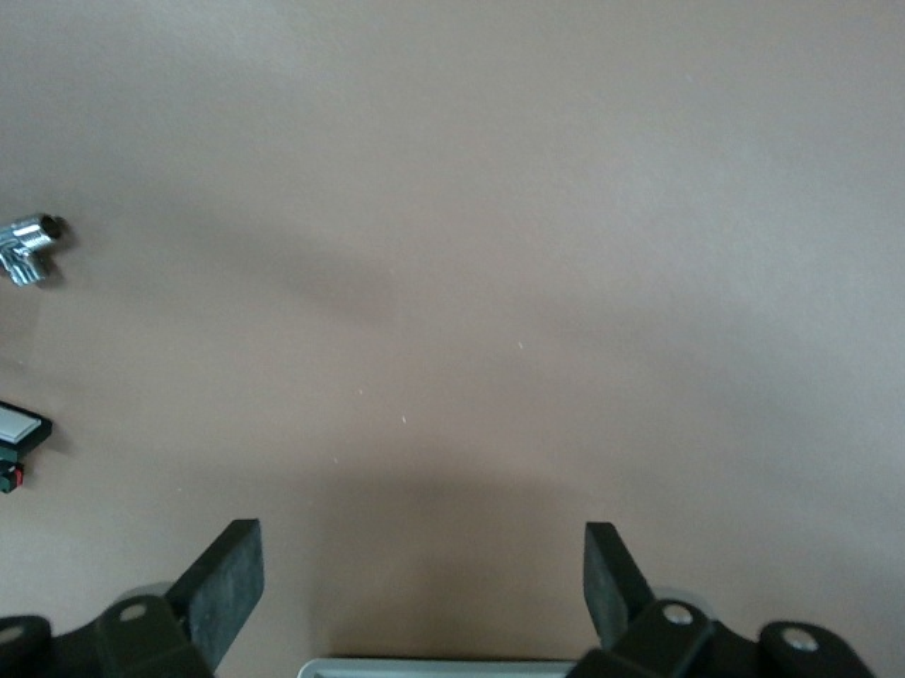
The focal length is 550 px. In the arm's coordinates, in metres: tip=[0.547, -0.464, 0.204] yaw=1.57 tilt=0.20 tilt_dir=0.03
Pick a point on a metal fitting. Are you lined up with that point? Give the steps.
Metal fitting: pixel (33, 233)
Where the gripper would land: (439, 346)
Offset right in the image ≈ -0.241 m
Offset up in the image ≈ 0.081 m
Image right, in the arm's axes = (cos(yaw), sin(yaw)) = (cos(1.57), sin(1.57)) = (0.001, 1.000)
Image up, in the arm's axes = (-sin(yaw), cos(yaw)) = (-1.000, 0.001)
Move = offset right × image right + offset up × image up = -0.241 × (0.001, 1.000) + 0.081 × (-1.000, 0.001) = (-0.081, -0.241) m
Goal = tip + move = (0.547, -0.464) + (-0.081, -0.241) = (0.466, -0.705) m
Length of the move = √((-0.081)² + (-0.241)²) = 0.254 m
Lined up (within 0.02 m)? 0.254 ≥ 0.02, so no
